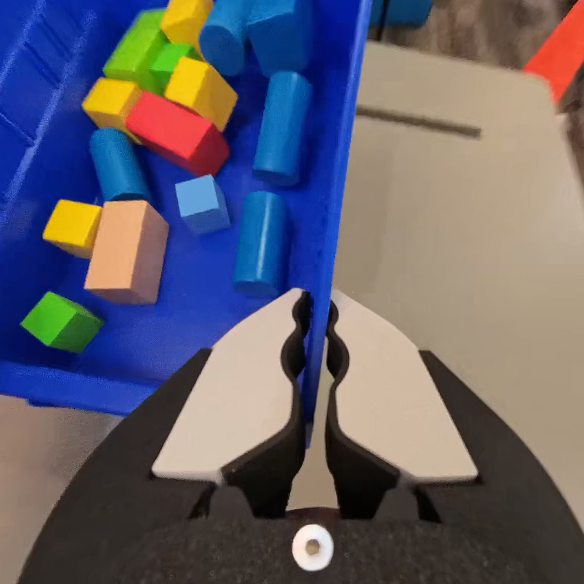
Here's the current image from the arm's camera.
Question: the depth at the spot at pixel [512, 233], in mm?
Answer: Depth: 384 mm.

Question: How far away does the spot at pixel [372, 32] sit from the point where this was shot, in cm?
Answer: I'd estimate 179.1 cm.

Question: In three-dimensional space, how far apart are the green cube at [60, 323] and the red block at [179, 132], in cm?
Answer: Looks like 13.9 cm.

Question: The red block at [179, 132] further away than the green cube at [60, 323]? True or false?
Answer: True.

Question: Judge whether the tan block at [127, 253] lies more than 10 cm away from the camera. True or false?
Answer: True.

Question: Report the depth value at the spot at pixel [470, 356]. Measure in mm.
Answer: 307 mm from the camera.

